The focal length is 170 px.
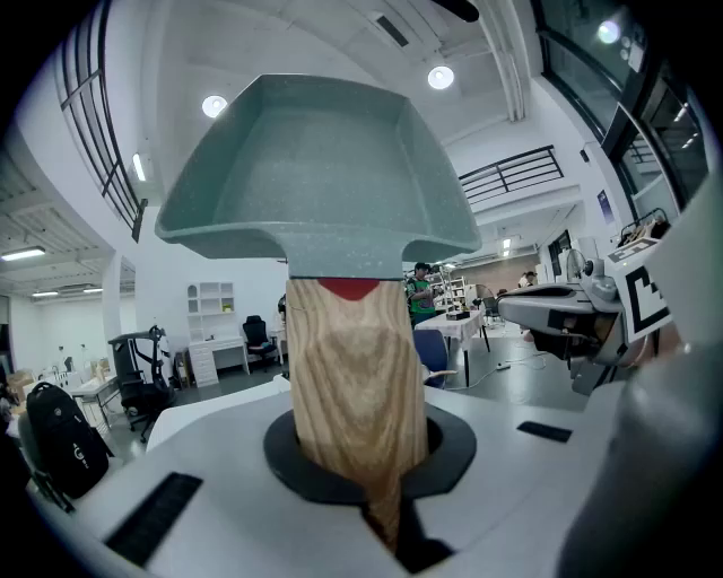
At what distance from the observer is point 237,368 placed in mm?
3047

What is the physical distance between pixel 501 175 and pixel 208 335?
273.77 inches

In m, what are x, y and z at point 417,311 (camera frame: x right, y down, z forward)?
(0.917, 0.327, 2.695)

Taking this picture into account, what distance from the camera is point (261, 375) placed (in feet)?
9.115

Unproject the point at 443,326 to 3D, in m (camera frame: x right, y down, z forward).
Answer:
(0.974, 0.425, 1.887)

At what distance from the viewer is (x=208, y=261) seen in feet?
9.163

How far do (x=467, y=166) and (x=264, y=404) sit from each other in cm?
501.6

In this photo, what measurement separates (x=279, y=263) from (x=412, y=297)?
3.385 meters

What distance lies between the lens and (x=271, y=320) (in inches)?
148.11

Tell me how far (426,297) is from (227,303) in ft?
12.528

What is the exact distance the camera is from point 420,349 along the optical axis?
135.0 cm

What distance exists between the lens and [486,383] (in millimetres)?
1572

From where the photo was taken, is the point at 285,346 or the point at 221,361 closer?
the point at 221,361

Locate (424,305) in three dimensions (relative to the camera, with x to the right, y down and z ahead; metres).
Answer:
(1.022, 0.233, 2.668)

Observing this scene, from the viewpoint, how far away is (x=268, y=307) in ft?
12.294

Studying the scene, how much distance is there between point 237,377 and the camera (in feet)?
8.591

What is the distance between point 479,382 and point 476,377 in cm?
12.0

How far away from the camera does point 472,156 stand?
2897 mm

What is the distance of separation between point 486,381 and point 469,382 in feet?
0.693
